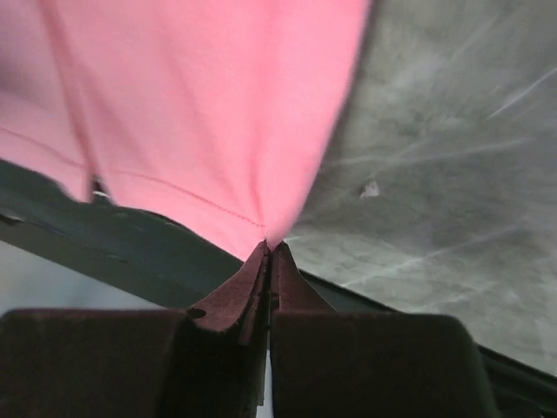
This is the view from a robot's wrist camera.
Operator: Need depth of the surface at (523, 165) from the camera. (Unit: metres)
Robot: 0.113
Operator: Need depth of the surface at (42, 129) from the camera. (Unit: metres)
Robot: 0.161
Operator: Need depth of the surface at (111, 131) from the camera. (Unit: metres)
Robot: 0.150
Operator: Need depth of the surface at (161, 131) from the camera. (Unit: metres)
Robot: 0.142
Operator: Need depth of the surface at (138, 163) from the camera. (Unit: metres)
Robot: 0.158
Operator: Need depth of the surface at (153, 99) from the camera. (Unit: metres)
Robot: 0.132
